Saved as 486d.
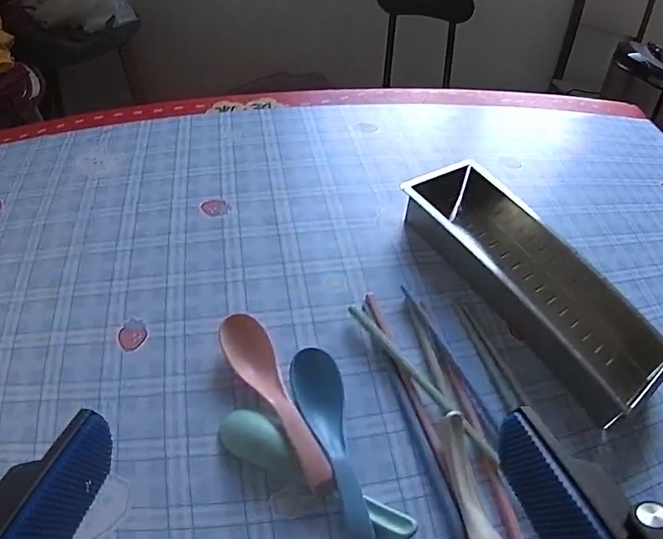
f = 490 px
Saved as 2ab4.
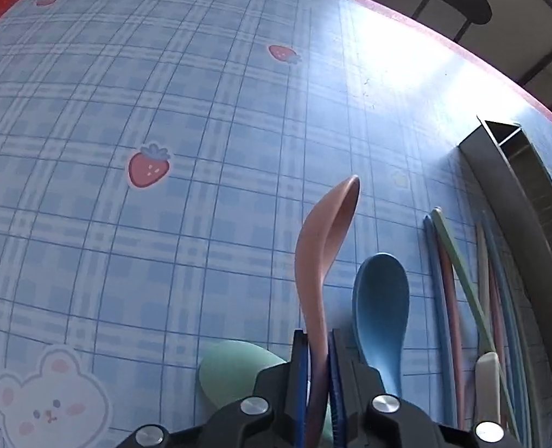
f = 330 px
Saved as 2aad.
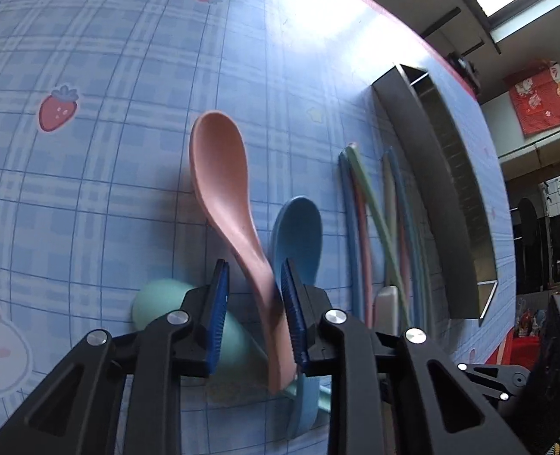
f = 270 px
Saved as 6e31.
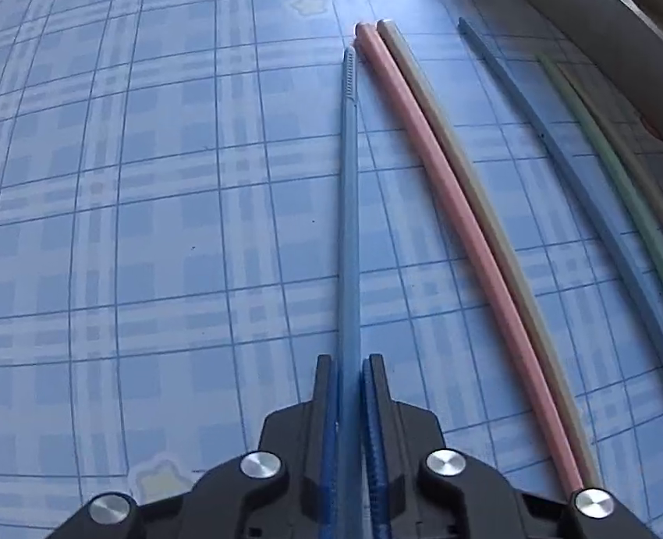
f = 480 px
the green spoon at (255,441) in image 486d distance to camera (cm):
31.6
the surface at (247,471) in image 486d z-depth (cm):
30.7
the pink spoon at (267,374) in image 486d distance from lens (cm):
35.5
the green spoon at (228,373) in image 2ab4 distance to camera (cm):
14.5
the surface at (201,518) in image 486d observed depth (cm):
28.1
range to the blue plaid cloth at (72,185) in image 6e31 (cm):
14.9
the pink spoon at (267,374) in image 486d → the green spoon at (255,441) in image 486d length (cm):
5.5
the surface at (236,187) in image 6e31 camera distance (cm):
15.2
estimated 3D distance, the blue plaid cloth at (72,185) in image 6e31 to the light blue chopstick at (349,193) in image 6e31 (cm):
9.6
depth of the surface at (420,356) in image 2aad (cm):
6.5
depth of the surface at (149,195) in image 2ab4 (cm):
17.7
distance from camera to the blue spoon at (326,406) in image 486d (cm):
34.5
